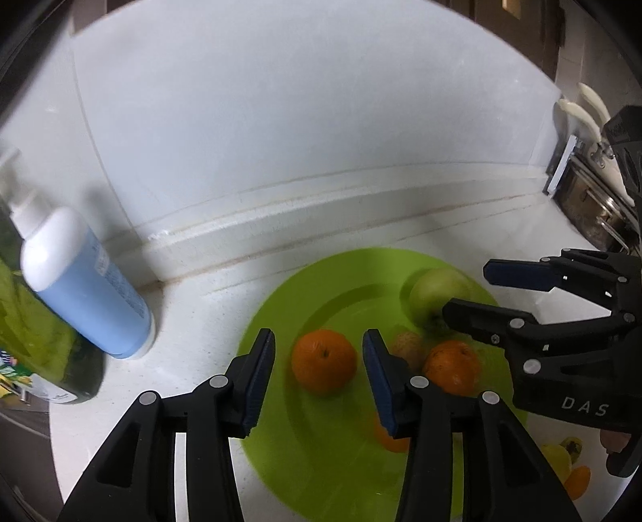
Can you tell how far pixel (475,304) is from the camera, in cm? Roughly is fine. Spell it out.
Eleven centimetres
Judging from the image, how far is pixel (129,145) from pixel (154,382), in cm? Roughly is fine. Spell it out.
Eighteen centimetres
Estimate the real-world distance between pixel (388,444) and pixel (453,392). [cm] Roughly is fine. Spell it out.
Five centimetres
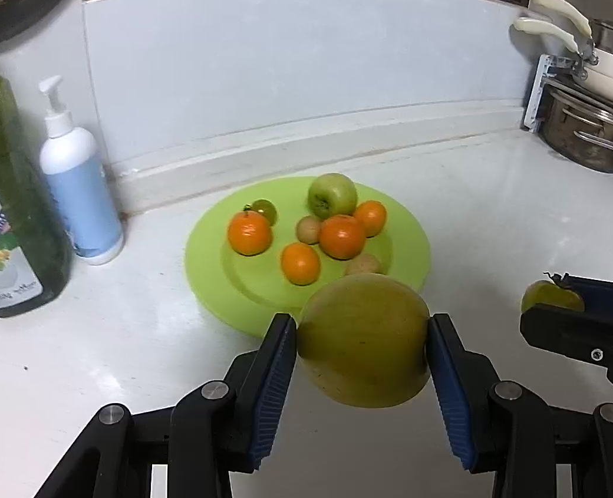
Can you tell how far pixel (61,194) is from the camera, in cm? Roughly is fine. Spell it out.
Twenty-seven centimetres
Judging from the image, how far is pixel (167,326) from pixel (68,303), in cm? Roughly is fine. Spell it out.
Twelve centimetres
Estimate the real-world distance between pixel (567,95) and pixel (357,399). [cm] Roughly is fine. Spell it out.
Sixty-five centimetres
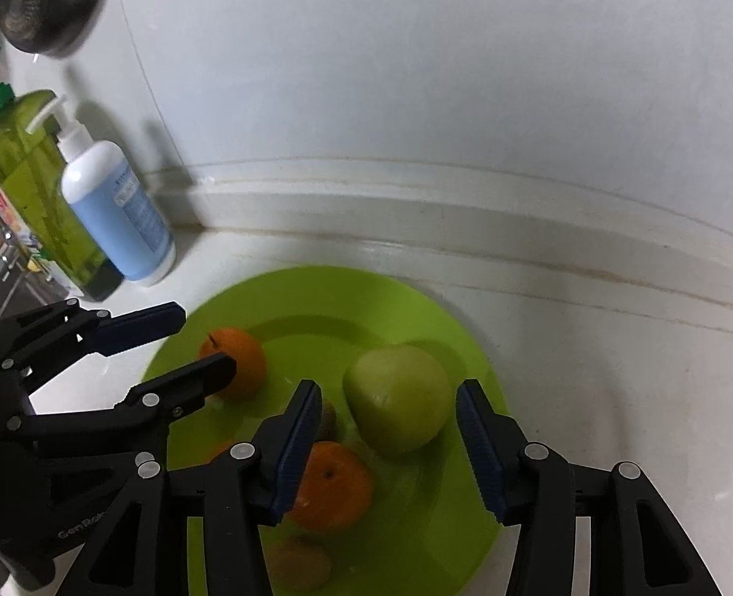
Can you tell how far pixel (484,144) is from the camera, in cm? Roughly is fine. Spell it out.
Seventeen centimetres
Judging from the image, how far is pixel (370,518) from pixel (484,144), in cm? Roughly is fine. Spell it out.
Twenty-one centimetres
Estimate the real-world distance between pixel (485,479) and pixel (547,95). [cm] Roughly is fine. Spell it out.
Eighteen centimetres
